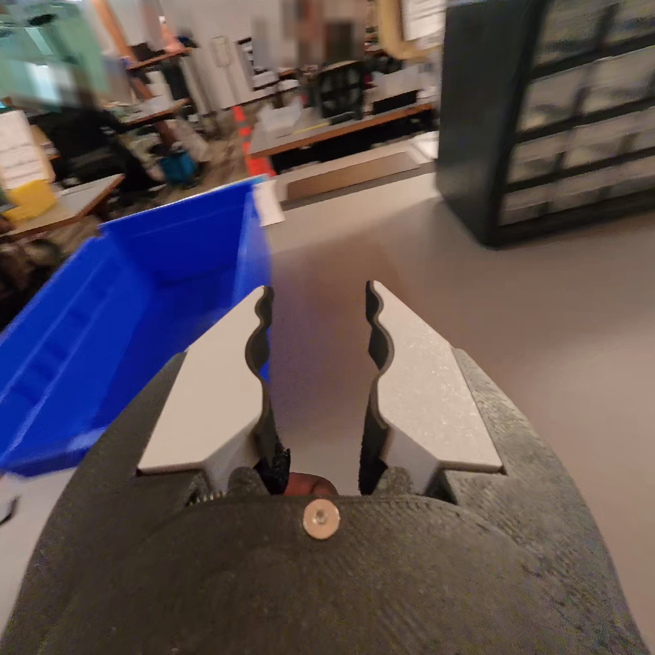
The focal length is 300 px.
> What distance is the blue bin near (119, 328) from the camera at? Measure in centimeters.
Around 36.1 centimeters.
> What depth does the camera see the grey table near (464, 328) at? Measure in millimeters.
Around 278 millimeters.
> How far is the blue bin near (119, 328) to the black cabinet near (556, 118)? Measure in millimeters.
Around 504 millimeters.
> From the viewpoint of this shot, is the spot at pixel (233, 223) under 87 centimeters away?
Yes.
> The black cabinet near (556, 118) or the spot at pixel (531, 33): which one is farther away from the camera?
The black cabinet near (556, 118).
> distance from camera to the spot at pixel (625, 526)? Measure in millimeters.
Around 170 millimeters.
